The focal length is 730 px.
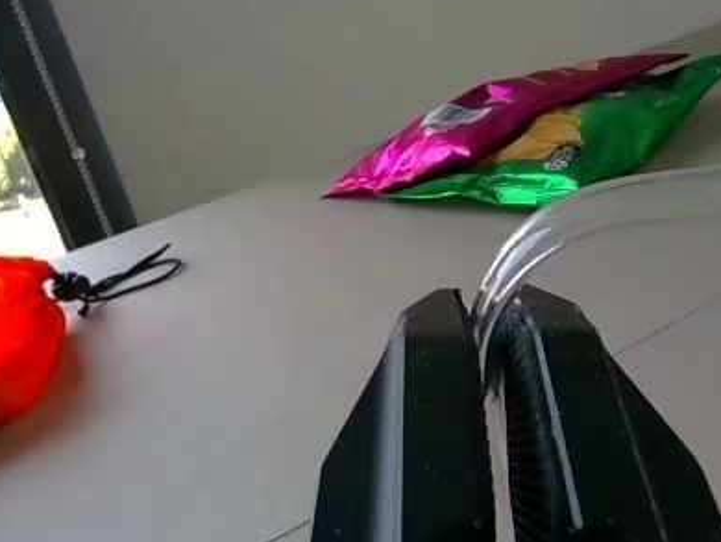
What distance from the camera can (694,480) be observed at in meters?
0.063

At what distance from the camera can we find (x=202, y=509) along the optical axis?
220 mm

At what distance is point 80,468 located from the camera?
0.860 feet

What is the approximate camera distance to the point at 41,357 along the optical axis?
30.7 cm

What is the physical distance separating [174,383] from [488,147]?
206 millimetres

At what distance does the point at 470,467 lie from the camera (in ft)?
0.206

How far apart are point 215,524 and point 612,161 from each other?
270 millimetres

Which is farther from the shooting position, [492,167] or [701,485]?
[492,167]

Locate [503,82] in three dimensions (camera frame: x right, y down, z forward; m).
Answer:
(0.086, -0.113, 0.428)

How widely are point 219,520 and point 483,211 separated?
0.238 m

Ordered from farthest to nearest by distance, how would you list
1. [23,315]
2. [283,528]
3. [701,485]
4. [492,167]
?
[492,167], [23,315], [283,528], [701,485]

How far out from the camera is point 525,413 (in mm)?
73

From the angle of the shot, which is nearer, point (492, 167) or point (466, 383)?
point (466, 383)

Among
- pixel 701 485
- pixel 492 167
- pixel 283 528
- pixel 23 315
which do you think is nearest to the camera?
pixel 701 485

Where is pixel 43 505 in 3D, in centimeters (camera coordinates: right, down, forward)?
(-10.4, 7.8, 24.7)

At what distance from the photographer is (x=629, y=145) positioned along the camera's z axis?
38.3 centimetres

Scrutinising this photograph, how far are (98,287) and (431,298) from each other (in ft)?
1.168

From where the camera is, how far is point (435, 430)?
0.066 metres

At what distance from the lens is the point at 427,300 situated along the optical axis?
0.291ft

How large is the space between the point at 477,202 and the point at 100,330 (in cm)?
21.4

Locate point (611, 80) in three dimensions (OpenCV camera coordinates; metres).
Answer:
(0.150, -0.114, 0.422)

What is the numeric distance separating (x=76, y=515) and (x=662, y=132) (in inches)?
13.77
